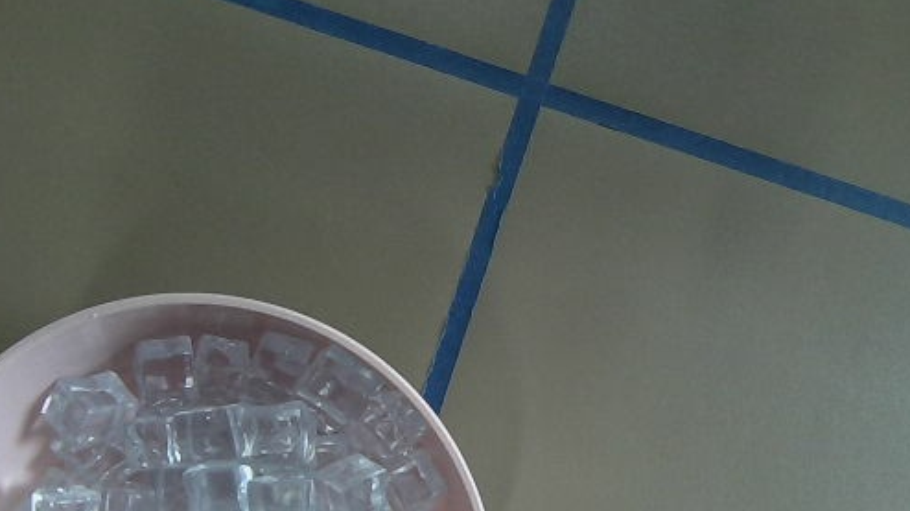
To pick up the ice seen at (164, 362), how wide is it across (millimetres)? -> I'd put it at 21 millimetres.
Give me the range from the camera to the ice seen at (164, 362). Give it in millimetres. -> 324 millimetres from the camera.
